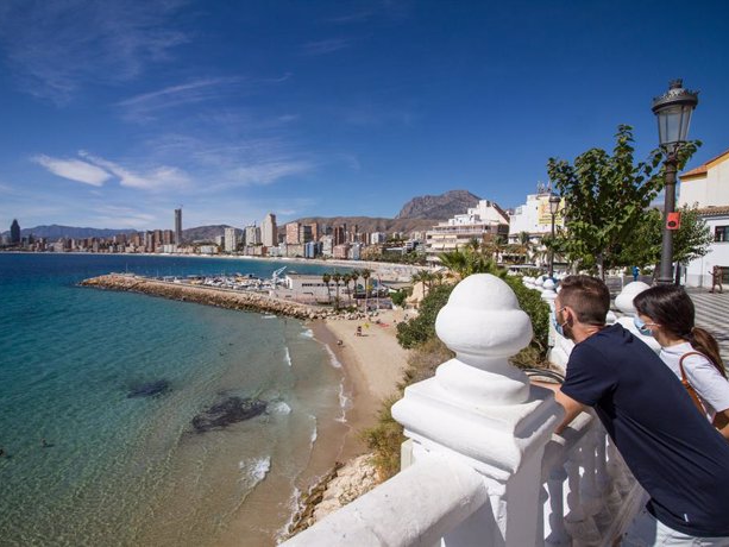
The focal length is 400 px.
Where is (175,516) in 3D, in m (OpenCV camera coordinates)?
(-5.08, 6.53, 10.60)

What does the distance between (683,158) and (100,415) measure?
21.5 meters

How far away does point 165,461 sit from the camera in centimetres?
1330

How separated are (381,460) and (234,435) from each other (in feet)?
24.8

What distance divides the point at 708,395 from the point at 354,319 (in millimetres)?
39631

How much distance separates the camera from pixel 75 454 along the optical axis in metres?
14.1

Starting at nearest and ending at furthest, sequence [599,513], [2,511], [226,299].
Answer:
[599,513]
[2,511]
[226,299]

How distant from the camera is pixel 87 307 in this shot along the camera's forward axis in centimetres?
5060

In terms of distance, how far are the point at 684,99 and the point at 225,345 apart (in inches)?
1185

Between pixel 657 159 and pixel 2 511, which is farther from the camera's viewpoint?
pixel 2 511

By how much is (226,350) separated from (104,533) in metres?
19.0

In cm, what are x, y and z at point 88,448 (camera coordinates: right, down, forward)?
(-1028, 654, 1455)

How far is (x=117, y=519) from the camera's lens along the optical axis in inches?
418

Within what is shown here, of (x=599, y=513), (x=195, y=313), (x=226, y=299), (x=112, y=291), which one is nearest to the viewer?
(x=599, y=513)

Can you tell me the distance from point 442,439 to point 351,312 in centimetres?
4304

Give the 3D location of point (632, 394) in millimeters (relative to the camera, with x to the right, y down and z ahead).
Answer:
(1111, 505, 1738)

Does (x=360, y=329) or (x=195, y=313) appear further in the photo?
(x=195, y=313)

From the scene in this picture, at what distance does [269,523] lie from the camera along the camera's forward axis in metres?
10.3

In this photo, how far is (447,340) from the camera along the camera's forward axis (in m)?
1.46

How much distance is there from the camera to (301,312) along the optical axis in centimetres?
4530

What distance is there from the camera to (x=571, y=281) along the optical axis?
2.31 meters

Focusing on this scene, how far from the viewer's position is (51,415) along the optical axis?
17.7 m

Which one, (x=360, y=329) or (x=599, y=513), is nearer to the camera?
(x=599, y=513)
